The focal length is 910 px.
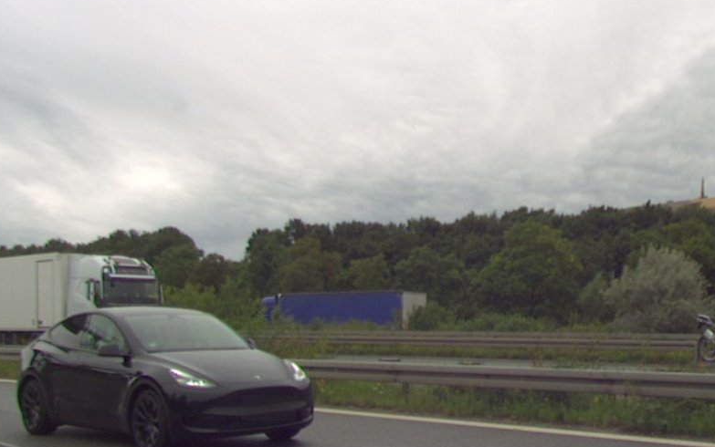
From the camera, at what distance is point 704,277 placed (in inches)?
1155

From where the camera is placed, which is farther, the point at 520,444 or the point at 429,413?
the point at 429,413

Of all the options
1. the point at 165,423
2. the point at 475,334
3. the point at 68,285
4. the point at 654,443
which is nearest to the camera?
the point at 654,443

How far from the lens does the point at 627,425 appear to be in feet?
35.7

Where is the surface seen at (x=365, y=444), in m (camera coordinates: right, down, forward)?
(0.11, 2.51, 10.52)

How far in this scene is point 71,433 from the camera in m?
11.7

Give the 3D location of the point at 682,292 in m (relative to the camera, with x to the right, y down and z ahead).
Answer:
(11.13, 2.24, 29.93)

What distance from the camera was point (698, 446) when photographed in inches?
379

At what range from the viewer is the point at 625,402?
451 inches

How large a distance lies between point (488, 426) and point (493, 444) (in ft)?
5.27

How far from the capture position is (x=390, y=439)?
10.8 metres

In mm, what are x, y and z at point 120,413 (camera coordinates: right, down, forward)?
(-2865, 2303, 11596)

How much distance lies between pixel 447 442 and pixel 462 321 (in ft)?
94.6

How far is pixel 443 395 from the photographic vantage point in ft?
47.0

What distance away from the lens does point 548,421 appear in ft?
39.1

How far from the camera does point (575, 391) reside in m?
11.9

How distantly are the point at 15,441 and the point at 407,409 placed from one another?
547 cm

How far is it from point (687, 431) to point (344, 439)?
4.19m

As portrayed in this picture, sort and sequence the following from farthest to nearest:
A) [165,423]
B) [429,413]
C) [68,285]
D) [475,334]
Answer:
[68,285] > [475,334] > [429,413] > [165,423]

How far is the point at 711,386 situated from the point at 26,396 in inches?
342

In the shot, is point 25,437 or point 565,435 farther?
point 25,437

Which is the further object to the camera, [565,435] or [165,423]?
[165,423]

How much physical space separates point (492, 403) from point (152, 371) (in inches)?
187
